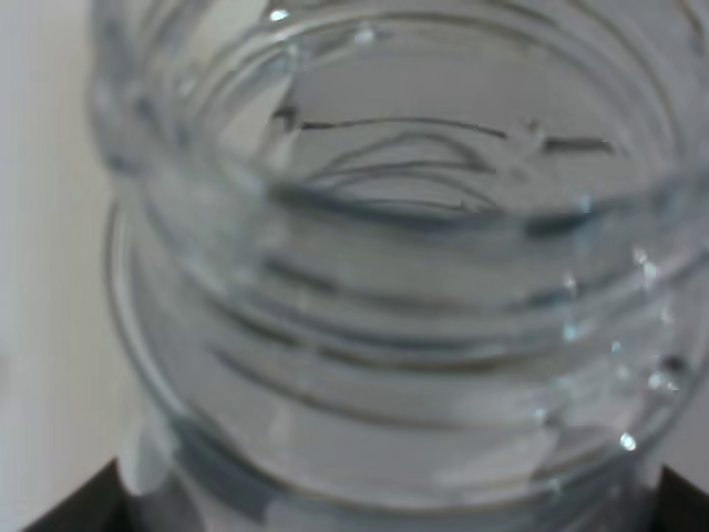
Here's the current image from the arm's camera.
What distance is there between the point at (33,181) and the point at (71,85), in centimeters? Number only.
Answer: 4.3
